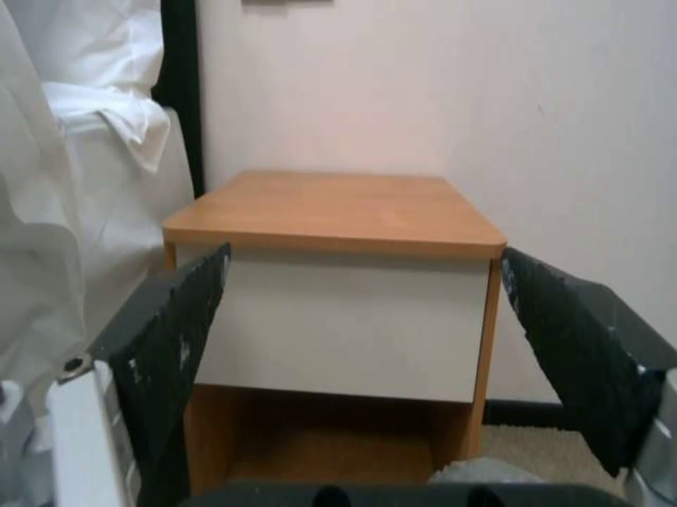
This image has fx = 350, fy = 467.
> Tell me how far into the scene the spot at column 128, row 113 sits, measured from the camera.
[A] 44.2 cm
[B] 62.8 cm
[A]
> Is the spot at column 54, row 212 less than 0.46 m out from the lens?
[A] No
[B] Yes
[B]
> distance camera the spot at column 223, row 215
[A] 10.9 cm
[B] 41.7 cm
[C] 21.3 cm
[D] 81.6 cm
[B]
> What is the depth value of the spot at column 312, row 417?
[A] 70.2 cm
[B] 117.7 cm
[A]
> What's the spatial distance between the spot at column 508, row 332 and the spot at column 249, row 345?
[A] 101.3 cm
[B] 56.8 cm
[B]
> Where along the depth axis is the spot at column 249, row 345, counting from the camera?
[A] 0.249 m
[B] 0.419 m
[B]
